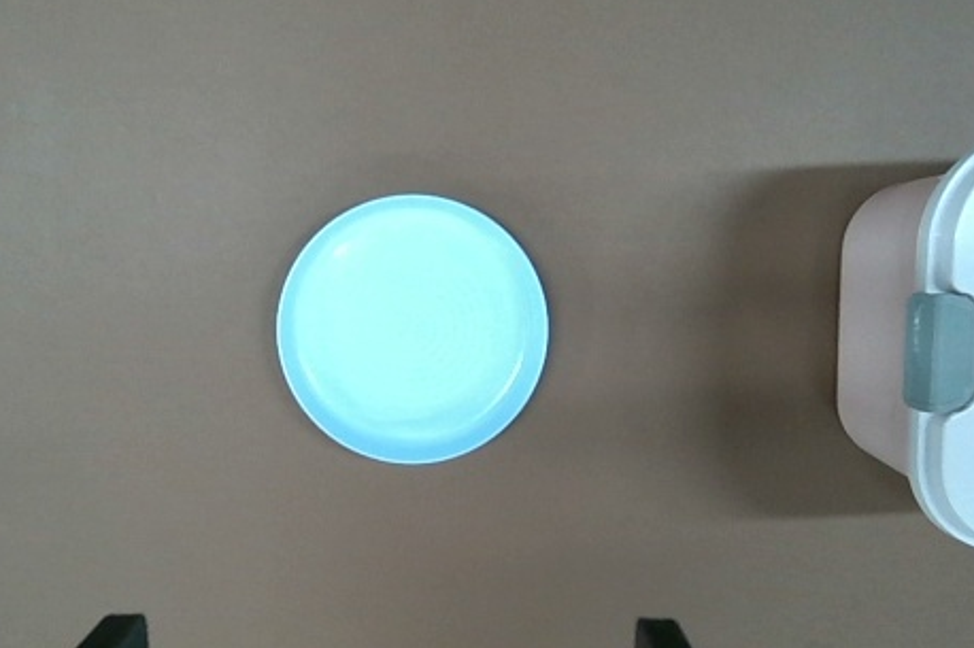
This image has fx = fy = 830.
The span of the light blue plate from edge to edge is 18.5 cm.
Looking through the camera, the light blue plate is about 57.1 cm away.
